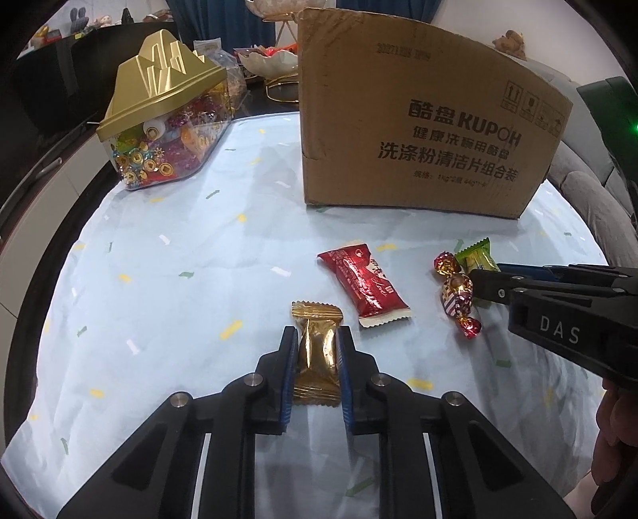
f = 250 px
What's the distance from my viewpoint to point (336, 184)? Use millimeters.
173 millimeters

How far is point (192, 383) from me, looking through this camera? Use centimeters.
11.2 centimeters

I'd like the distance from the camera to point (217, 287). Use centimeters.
14.9 centimeters

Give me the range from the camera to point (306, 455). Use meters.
0.094 meters

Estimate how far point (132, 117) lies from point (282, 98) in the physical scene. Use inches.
13.7 inches

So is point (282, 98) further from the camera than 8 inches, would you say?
yes

